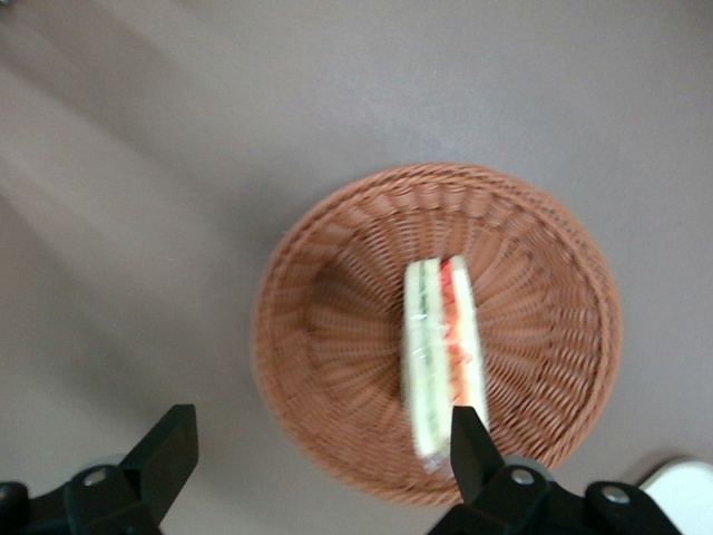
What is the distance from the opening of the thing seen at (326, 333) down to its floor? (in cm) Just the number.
4.7
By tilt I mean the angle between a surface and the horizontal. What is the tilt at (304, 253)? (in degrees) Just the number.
59
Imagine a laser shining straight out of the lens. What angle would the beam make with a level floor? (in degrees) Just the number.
78
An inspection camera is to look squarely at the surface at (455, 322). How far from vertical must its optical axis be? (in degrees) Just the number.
41
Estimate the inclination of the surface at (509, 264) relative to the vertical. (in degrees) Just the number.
87
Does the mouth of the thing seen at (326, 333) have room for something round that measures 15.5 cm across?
yes
